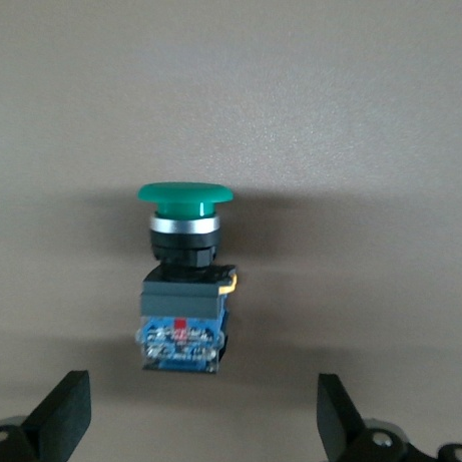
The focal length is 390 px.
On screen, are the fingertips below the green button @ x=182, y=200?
Yes
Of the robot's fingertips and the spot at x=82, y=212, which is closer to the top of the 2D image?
The spot at x=82, y=212
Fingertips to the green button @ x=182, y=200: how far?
Approx. 7.7 cm
